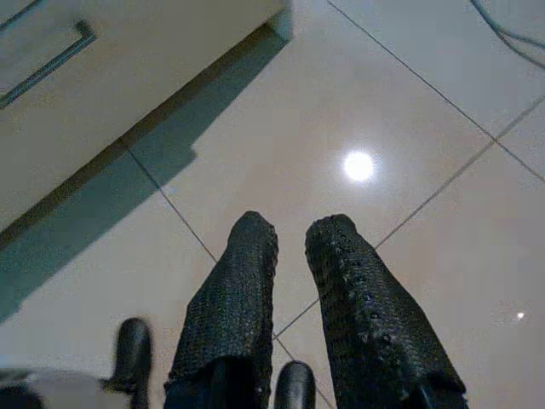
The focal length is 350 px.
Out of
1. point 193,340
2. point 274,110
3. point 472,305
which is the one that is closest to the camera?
point 193,340

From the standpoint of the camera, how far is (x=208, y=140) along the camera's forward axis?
746mm

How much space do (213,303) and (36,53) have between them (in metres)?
0.496

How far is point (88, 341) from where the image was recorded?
665 millimetres

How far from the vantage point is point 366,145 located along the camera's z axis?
2.337ft

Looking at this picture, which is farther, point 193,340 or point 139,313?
point 139,313

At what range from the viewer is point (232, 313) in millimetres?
61

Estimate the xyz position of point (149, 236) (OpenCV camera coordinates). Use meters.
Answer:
(-0.253, 0.073, 0.706)

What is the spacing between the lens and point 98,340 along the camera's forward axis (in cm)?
66.2

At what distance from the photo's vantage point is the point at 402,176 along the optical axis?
69.1 centimetres

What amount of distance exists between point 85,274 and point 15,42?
18.31 inches

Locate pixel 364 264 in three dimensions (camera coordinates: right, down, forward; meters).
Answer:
(0.019, 0.013, 0.071)

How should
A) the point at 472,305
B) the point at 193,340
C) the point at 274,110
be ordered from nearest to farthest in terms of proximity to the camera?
the point at 193,340 < the point at 472,305 < the point at 274,110

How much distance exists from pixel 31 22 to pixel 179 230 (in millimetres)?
416

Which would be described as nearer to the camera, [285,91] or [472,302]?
[472,302]

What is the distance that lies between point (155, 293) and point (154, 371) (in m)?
0.142

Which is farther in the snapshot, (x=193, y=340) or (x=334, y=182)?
(x=334, y=182)

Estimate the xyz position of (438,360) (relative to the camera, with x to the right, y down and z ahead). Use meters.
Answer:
(0.028, 0.027, 0.057)

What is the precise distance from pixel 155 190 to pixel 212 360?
720 mm

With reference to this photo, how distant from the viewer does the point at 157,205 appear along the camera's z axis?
0.722 m

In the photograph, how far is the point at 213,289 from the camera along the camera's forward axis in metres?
0.067

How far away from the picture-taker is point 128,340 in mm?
624

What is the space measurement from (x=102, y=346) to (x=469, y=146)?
83.7 centimetres
